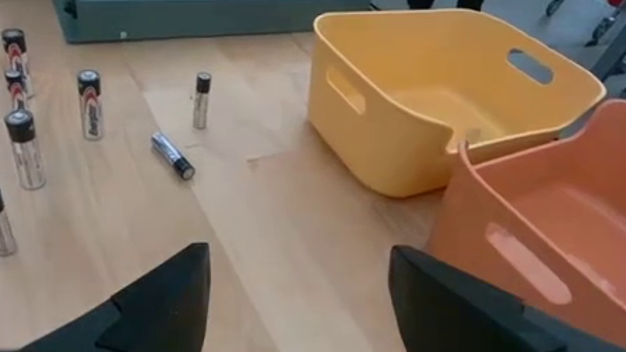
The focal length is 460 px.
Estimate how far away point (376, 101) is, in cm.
27.4
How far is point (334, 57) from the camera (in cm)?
30.3
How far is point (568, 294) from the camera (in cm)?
19.9
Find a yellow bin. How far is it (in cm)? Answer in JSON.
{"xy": [422, 84], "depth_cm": 43.2}
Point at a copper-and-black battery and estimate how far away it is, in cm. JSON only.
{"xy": [87, 77], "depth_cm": 28.1}
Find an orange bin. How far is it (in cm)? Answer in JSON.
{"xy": [559, 213], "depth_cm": 33.3}
